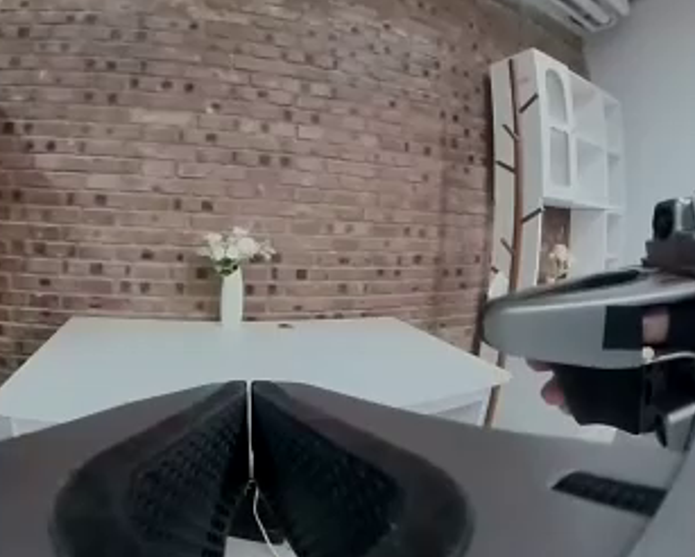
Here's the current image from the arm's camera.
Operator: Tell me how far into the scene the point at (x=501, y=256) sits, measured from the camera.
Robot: Maybe 1646 millimetres.
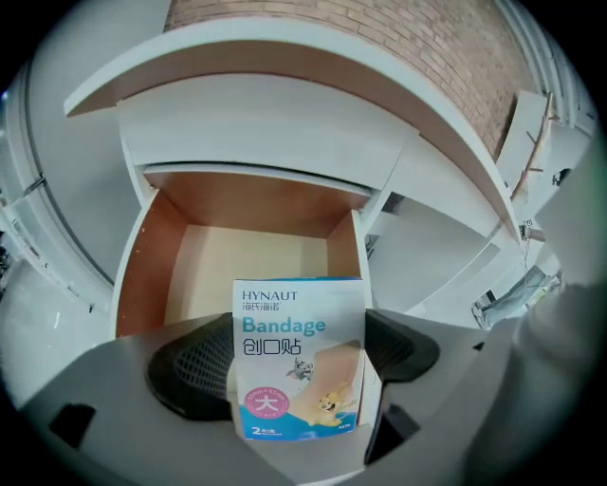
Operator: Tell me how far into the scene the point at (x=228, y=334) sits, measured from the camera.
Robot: Maybe 66 millimetres.
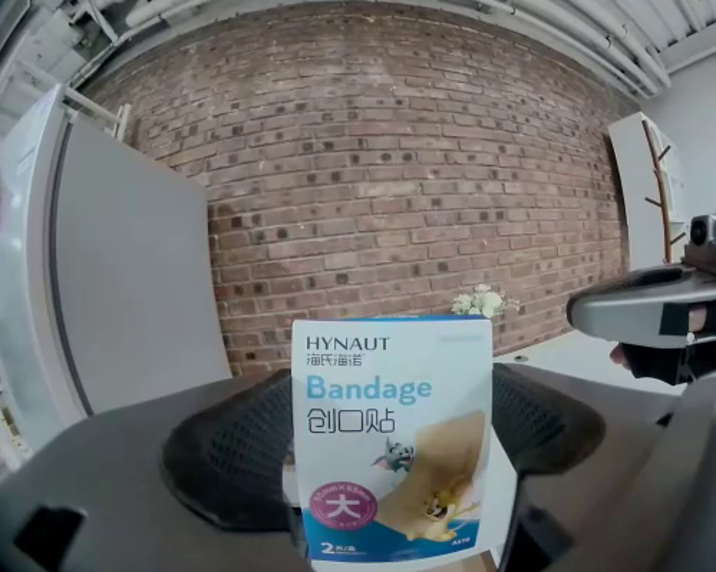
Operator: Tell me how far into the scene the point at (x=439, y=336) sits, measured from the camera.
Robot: Maybe 83 millimetres.
